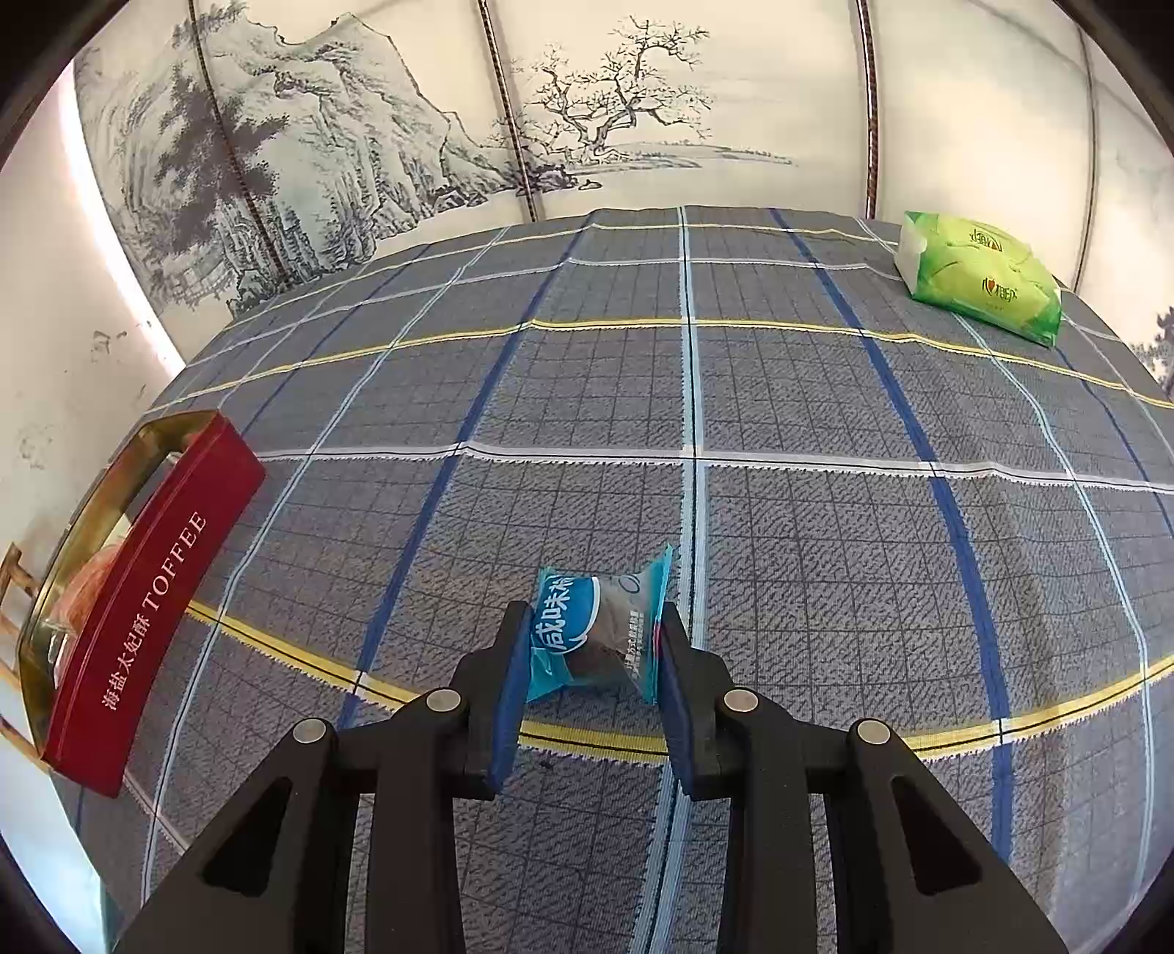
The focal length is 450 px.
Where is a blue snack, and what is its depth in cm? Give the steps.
Position in the image: (596, 627)
Endpoints: (534, 619), (659, 627)
Apparent span = √((659 − 534)² + (627 − 619)²) = 125 px
Physical span ≈ 3.1 cm
Distance = focal length × physical span / apparent span = 450 × 3.1 / 125 = 11.2 cm
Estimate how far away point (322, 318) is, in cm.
39.3
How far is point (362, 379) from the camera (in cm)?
26.9
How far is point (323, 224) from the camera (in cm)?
56.9
